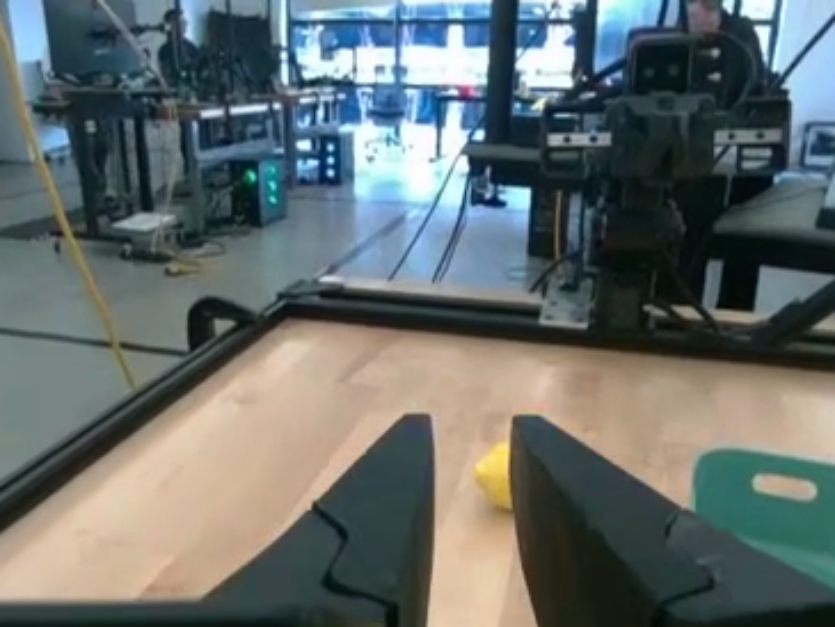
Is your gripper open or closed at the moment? Open
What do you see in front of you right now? My two dark gripper fingers reach over a light wooden tabletop with a yellow object and part of a green item with a handle slot, and a workshop with other equipment lies beyond.
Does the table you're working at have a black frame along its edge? Yes, it does
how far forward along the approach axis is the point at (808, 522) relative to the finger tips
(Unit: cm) ~25.8 cm
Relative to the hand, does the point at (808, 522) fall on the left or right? Right
